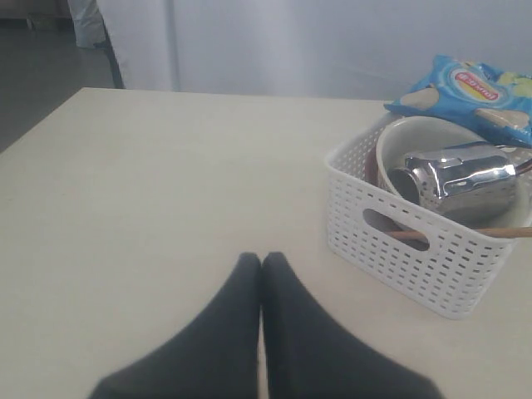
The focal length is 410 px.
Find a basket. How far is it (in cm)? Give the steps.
Pixel: (445, 274)
Edges: (335, 150), (477, 302)
Apparent size = √((477 − 335)² + (302 − 150)²) = 208 px
Actual size ≈ 15.7 cm
Depth = focal length × actual size ÷ apparent size = 410 × 15.7 ÷ 208 = 30.9 cm
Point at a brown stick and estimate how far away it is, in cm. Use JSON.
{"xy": [494, 232], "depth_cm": 27.5}
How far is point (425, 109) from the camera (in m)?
0.385
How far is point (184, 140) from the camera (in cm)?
59.8
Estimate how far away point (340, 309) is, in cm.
33.9
